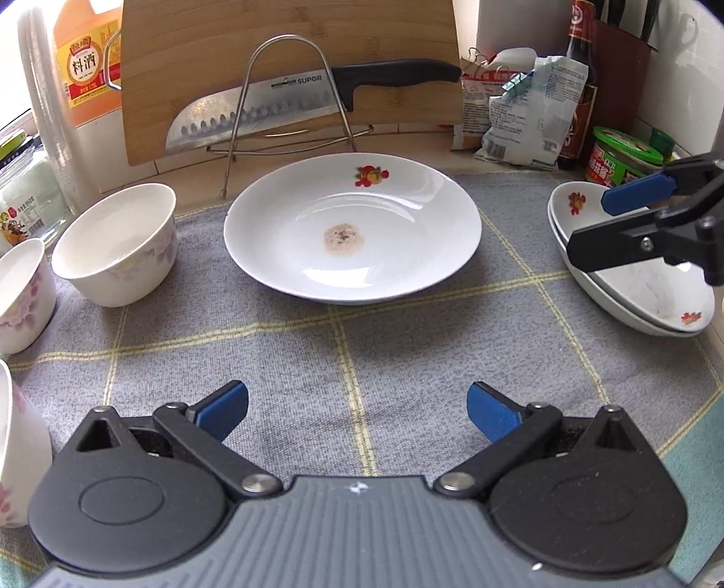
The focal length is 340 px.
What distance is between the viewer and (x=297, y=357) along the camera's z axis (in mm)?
181

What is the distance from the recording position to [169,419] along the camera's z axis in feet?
0.265

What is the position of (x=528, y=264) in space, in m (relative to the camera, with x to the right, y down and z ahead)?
(0.130, -0.029, 0.233)

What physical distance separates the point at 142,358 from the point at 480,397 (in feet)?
0.627

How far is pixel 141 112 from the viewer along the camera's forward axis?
24.0 centimetres

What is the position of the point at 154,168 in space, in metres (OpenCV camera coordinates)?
(-0.266, -0.174, 0.355)

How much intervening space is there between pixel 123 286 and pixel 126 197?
9.6cm

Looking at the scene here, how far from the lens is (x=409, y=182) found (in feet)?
0.899

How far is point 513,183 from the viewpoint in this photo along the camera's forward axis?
1.051ft

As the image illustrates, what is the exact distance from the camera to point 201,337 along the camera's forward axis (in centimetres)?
18.9

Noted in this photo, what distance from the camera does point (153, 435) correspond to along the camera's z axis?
0.259ft

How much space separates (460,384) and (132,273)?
208 millimetres

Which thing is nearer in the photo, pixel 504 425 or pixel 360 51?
pixel 504 425

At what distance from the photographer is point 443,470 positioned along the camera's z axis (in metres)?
0.139

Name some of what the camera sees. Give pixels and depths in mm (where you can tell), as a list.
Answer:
- bamboo cutting board (290, 58): 249 mm
- grey checked mat (316, 352): 183 mm
- knife (316, 98): 269 mm
- white plate (352, 235): 246 mm
- wire rack (243, 98)

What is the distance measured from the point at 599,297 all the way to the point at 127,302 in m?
0.326

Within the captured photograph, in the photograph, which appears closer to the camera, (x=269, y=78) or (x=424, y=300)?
(x=424, y=300)

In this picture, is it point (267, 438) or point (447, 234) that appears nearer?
point (267, 438)
